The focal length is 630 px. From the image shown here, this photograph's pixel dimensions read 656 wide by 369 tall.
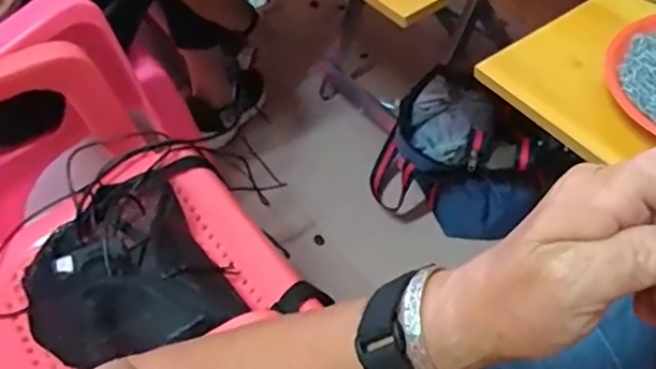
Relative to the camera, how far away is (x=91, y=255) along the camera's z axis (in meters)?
0.727

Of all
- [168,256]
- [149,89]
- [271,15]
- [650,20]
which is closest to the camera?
[650,20]

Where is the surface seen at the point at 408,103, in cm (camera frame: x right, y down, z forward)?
(13.7, -13.7, 104.8)

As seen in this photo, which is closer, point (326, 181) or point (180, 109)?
point (180, 109)

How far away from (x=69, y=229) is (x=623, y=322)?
611 millimetres

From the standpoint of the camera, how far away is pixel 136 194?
0.795 meters

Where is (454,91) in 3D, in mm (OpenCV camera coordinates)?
(208, -152, 1007)

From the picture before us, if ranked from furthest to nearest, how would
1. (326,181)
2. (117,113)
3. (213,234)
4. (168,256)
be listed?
(326,181) > (117,113) > (213,234) > (168,256)

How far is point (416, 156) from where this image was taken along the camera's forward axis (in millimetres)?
1010

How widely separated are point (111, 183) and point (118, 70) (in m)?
0.176

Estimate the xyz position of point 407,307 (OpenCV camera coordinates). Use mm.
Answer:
(36, 55, 284)

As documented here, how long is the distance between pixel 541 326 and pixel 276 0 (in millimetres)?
1754

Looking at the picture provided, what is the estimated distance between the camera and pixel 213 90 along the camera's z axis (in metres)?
1.198

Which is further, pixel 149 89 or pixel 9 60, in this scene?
pixel 149 89

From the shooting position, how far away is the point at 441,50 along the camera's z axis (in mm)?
1305

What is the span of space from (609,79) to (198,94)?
814 mm

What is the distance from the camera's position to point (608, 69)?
54.5 cm

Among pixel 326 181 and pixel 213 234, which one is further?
pixel 326 181

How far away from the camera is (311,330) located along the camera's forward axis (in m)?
0.331

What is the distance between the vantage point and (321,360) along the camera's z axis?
319mm

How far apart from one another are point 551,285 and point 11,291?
0.685 meters

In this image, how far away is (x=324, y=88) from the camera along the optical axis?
1341 millimetres
